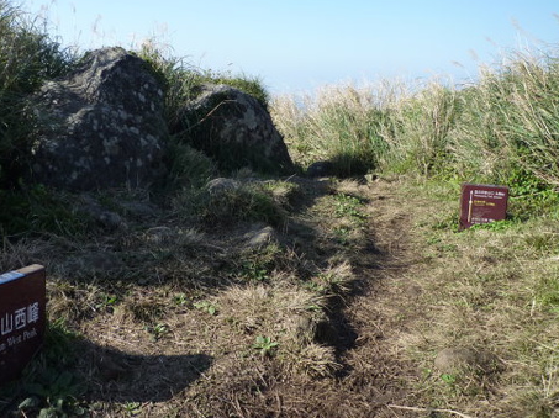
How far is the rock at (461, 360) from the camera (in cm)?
278.0
